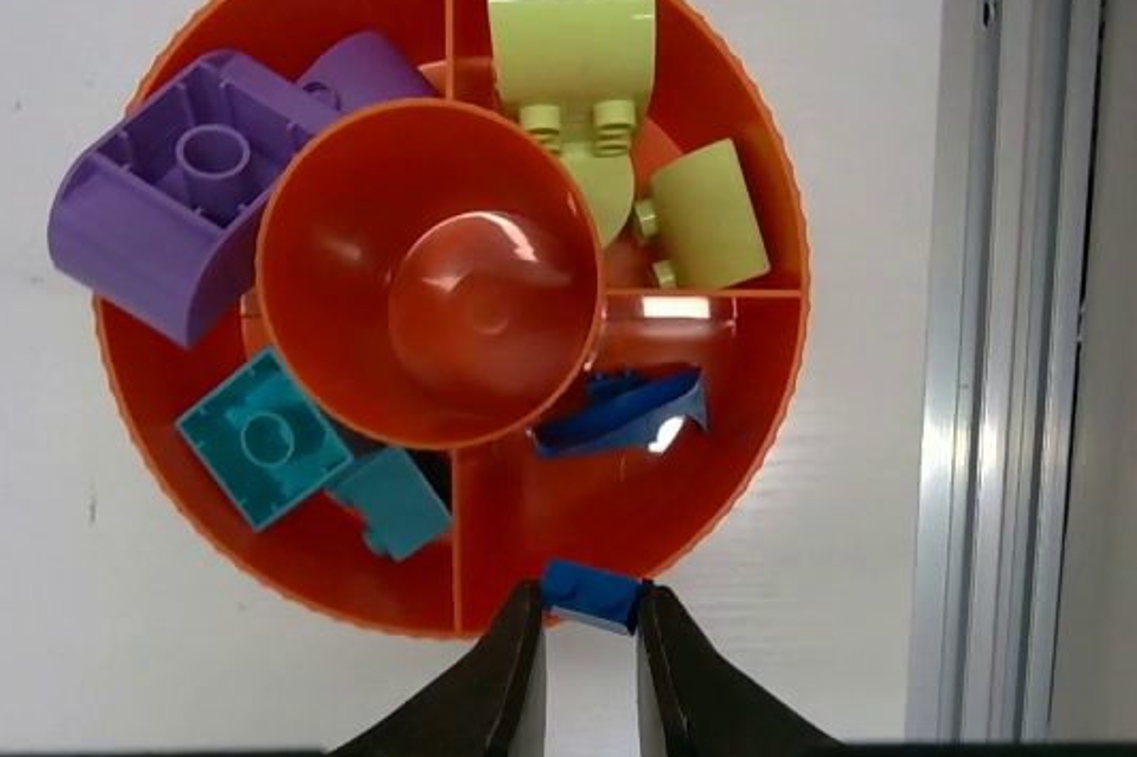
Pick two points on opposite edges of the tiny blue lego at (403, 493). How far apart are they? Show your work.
Physical span ≈ 1.9 cm
Edges: (365, 521), (426, 478)
Span in pixels = sqrt((426 - 365)^2 + (521 - 478)^2) = 75 px
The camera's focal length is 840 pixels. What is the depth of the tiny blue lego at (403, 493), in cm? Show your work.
Depth = focal length * physical span / span in pixels = 840 * 1.9 / 75 = 21.3 cm
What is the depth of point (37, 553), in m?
0.272
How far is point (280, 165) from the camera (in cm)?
16.9
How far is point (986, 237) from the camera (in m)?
0.279
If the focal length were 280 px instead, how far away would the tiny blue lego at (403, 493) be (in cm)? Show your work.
Depth = focal length * physical span / span in pixels = 280 * 1.9 / 75 = 7.1 cm
